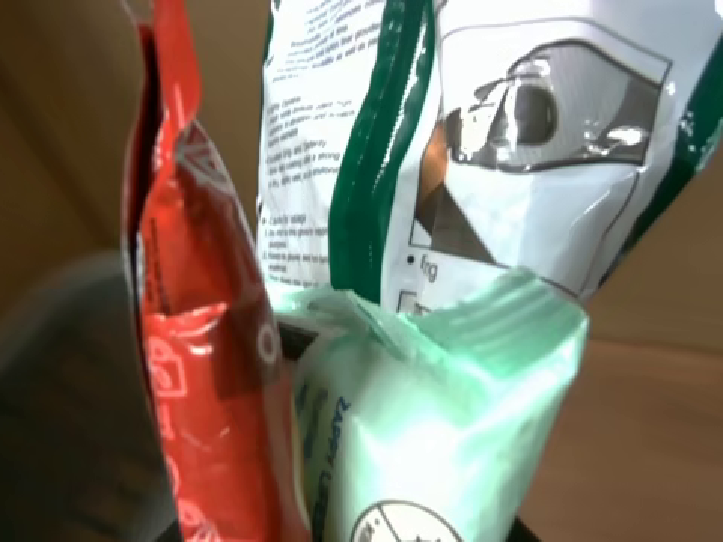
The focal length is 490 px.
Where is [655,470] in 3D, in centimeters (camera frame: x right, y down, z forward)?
(30.7, 20.8, 50.8)

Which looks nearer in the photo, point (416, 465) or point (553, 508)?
point (416, 465)

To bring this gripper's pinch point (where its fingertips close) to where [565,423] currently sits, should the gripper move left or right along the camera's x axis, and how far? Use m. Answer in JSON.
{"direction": "right", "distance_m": 0.234}

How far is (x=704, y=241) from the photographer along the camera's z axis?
48.8 cm

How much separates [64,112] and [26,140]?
0.08m

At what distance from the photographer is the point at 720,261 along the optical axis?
0.50 metres

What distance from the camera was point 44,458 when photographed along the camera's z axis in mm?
399

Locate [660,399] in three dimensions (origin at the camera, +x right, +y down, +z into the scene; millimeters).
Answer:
(342, 147, 560)

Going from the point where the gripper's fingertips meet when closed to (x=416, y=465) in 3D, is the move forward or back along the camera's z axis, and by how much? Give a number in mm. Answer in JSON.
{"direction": "back", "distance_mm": 31}

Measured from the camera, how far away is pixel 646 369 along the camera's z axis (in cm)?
58.7

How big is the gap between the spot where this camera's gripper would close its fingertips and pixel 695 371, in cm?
62.9

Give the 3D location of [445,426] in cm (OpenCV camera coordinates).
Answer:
(1.1, 2.1, 6.5)

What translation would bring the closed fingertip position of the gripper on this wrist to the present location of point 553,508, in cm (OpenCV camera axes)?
(19.8, 20.7, 40.1)

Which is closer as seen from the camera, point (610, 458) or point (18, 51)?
point (610, 458)

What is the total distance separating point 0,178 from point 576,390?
0.82m

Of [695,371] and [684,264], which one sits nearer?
[684,264]

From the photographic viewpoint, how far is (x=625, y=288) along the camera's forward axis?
0.56 metres

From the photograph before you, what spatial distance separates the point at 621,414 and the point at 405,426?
584mm

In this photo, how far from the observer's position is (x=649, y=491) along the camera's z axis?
1.622 ft

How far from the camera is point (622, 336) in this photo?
2.018ft

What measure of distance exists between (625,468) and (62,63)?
86.5 centimetres

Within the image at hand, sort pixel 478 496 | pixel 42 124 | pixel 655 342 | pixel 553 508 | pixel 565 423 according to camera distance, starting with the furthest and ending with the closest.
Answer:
1. pixel 42 124
2. pixel 655 342
3. pixel 565 423
4. pixel 553 508
5. pixel 478 496

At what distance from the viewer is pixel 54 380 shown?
40.4 centimetres

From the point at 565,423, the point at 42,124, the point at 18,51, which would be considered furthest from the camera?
the point at 42,124

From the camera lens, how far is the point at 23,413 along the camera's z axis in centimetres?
38.4

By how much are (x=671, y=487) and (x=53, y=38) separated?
2.998 ft

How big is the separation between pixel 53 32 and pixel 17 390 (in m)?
0.51
